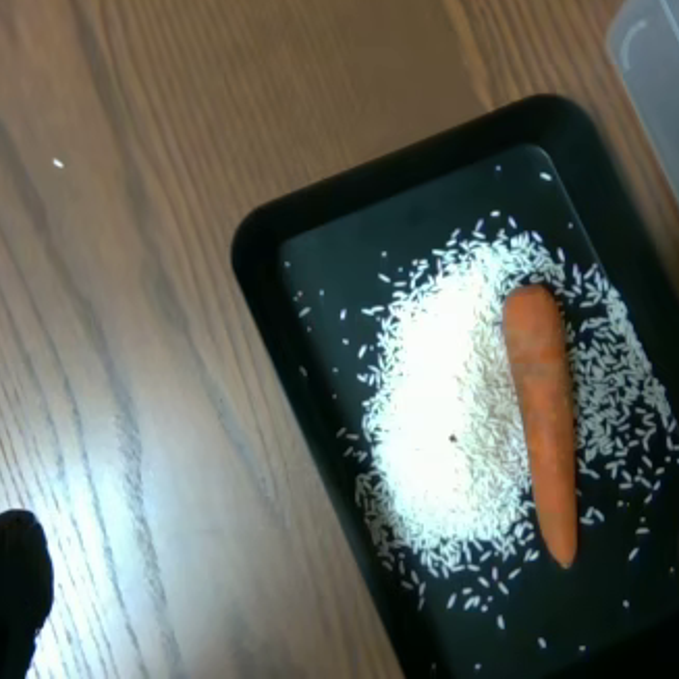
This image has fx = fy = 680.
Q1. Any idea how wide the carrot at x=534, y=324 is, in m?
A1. 0.024

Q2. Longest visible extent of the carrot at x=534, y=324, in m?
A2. 0.138

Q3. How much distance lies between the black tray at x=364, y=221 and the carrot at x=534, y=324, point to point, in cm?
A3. 10.2

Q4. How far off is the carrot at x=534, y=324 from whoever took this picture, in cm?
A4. 32.6

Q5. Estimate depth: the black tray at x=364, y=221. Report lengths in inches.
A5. 13.9

